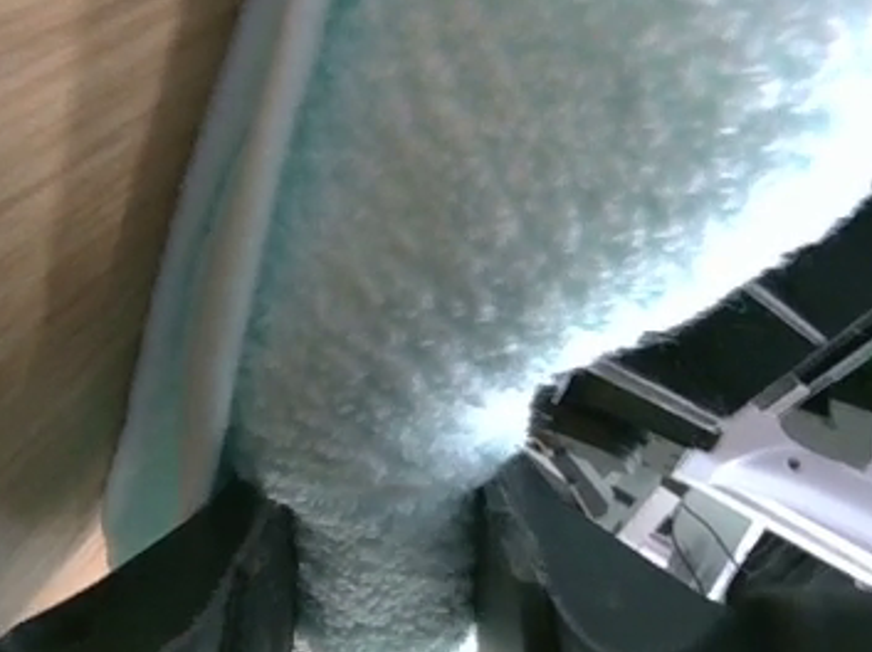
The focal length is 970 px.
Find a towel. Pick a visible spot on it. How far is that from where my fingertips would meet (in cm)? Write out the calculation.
Where the fingertips would meet: pixel (395, 440), depth ≈ 14.9 cm
Towel: pixel (616, 1), depth ≈ 8.5 cm
Forward = object depth - fingertip depth = 8.5 - 14.9 = -6.4 cm
Right of the fingertips ≈ 2.1 cm
Down from the fingertips ≈ -4.6 cm
Distance = √(forward² + right² + down²) = √((-6.4)² + 2.1² + (-4.6)²) = 8.2 cm
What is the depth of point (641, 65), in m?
0.088
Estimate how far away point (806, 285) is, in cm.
16.5
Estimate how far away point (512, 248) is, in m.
0.100
